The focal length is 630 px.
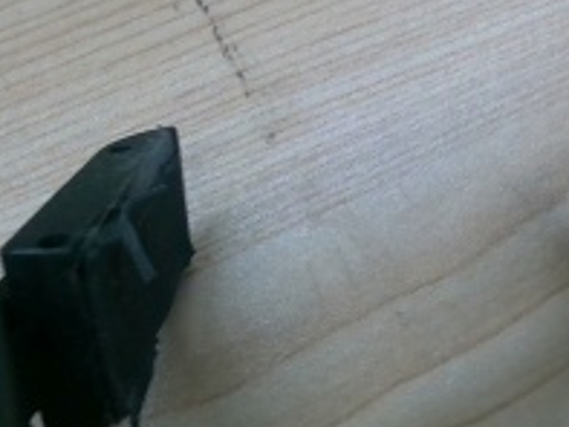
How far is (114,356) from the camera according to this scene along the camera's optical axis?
3.01 inches

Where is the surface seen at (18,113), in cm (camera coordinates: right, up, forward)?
(-5.2, 2.0, 12.9)

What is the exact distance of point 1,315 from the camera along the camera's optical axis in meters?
0.071

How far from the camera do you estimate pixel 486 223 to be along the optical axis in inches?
4.39

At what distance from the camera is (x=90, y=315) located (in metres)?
0.072

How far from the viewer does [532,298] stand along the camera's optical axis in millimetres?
106

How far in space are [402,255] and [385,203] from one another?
0.011m

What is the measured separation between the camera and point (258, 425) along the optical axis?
0.335ft

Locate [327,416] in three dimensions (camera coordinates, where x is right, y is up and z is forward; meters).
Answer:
(0.007, -0.033, 0.102)

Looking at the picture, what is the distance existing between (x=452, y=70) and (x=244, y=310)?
0.064 meters

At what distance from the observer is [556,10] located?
12.9 centimetres

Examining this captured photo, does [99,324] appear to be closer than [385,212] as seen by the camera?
Yes

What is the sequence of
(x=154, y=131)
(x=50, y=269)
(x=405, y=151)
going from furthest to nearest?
(x=405, y=151) > (x=154, y=131) > (x=50, y=269)

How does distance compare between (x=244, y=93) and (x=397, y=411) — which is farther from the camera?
(x=244, y=93)

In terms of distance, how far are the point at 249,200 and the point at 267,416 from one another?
38 mm

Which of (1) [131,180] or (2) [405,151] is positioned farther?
(2) [405,151]

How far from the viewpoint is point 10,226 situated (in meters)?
0.120

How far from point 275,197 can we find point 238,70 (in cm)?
3.0

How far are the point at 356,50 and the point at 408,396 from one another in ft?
0.228

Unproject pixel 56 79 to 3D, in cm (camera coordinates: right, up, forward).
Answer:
(-4.6, 2.7, 13.2)

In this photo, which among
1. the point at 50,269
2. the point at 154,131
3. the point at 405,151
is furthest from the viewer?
the point at 405,151

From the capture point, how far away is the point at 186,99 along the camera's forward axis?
0.418 ft

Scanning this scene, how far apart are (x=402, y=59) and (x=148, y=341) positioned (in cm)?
7.7
